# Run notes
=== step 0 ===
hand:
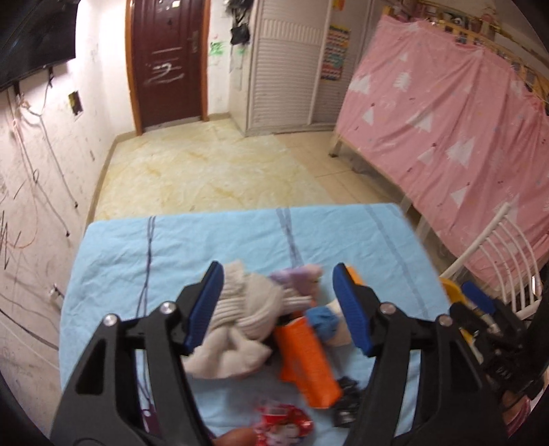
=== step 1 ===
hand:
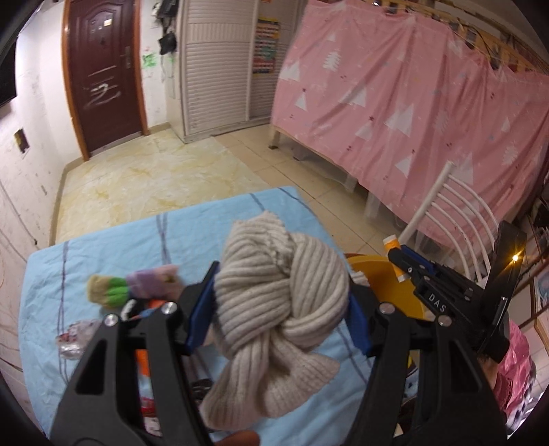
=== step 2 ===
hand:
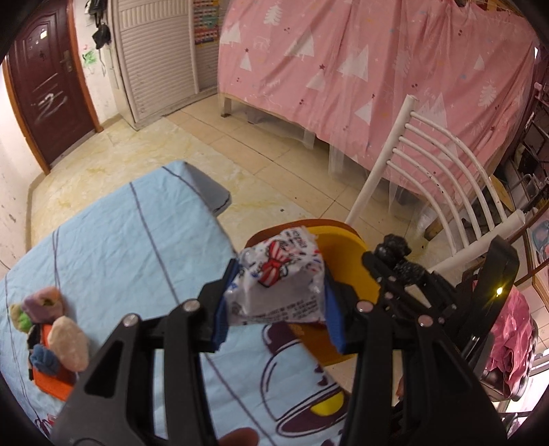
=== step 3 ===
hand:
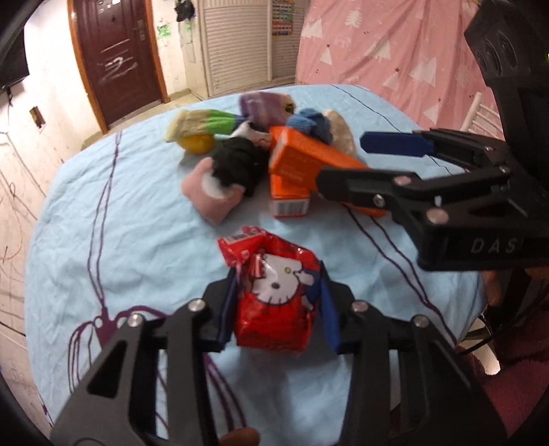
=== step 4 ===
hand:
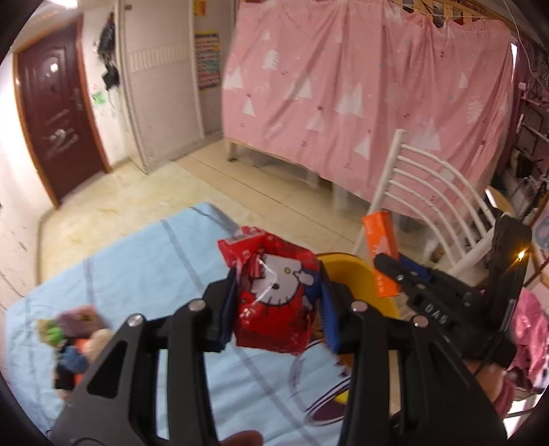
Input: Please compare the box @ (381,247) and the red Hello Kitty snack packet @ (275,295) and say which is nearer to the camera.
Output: red Hello Kitty snack packet
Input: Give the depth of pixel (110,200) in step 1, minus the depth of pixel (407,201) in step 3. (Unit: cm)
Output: 120.8
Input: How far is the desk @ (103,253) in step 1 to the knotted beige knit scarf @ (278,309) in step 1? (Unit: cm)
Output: 30.4
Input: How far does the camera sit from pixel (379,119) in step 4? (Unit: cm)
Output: 100.7
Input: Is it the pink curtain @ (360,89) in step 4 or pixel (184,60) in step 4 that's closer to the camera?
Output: pink curtain @ (360,89) in step 4
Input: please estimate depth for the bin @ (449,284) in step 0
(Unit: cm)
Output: 38.8
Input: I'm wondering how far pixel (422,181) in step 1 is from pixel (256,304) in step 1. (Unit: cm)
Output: 135.1
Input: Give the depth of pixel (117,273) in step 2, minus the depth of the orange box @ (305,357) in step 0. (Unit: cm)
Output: 2.9
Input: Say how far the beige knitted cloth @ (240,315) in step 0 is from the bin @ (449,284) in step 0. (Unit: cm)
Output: 53.9
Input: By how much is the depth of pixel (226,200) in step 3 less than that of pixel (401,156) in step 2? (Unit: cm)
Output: 28.3
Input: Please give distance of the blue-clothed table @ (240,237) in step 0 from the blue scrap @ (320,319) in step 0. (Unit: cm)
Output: 16.4
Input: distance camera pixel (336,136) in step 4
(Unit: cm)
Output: 120.1
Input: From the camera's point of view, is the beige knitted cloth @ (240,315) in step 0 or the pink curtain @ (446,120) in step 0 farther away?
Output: pink curtain
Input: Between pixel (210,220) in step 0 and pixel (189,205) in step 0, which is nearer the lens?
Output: pixel (210,220) in step 0
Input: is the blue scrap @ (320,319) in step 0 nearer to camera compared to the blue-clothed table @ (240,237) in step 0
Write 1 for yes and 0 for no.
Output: 1
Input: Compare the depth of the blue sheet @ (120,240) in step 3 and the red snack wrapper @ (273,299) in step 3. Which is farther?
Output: blue sheet
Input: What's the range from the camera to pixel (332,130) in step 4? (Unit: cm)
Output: 120.0
